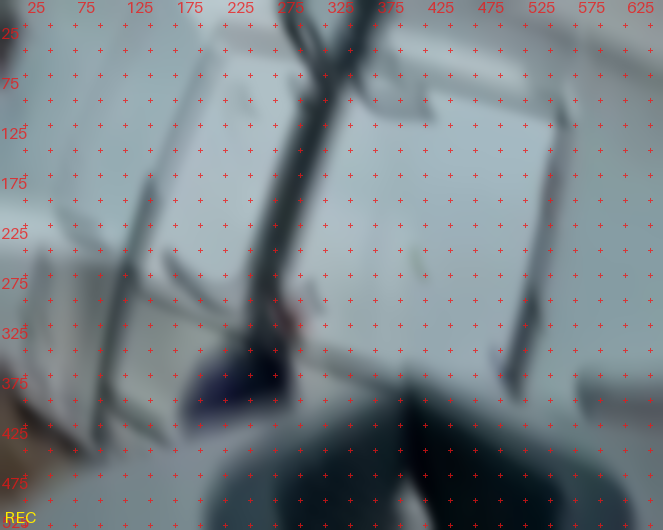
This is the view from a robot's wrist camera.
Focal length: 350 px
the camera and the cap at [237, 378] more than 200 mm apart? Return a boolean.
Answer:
true
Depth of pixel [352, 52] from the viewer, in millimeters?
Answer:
Looks like 430 mm.
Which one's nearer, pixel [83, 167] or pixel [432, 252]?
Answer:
Pixel [432, 252] sits closer.
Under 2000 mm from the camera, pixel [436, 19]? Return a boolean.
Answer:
true
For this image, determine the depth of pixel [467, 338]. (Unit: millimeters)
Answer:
That's 906 mm.
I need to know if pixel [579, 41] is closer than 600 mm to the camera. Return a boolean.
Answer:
false
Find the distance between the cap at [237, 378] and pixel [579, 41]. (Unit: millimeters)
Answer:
Just about 1864 mm.
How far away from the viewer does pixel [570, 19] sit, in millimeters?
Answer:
The depth is 1157 mm.
